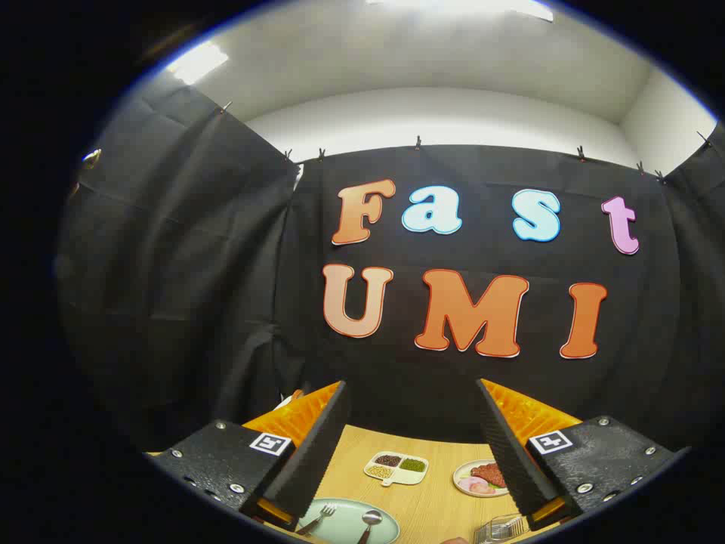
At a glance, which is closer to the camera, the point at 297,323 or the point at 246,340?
the point at 246,340

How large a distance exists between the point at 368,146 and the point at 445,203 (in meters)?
0.59

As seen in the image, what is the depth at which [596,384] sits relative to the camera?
0.48 m

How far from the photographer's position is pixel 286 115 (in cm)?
140.4

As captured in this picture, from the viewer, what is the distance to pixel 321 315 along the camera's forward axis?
1021 mm

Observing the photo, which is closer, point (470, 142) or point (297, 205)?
point (470, 142)

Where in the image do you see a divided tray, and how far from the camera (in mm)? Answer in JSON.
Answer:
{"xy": [396, 467], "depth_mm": 459}

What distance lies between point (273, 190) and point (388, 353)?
3.249ft

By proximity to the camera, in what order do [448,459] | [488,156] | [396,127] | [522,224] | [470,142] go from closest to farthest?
[448,459] → [522,224] → [488,156] → [470,142] → [396,127]

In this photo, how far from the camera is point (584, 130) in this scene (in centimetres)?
63.3

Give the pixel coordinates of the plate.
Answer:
(346,521)

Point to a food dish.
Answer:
[478, 479]

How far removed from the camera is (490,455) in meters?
0.47

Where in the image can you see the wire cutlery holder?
(500,528)

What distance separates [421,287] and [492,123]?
0.97 metres

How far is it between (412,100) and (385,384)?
161.0 cm

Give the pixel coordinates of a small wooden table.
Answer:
[430,506]

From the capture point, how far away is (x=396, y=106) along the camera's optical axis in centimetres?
108.2

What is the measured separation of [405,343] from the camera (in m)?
0.83

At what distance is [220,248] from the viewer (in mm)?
868

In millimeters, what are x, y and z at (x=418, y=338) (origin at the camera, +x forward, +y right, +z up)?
(810, 188, -262)

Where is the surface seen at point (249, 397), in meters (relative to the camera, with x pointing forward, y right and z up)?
(0.898, -0.547, -0.622)
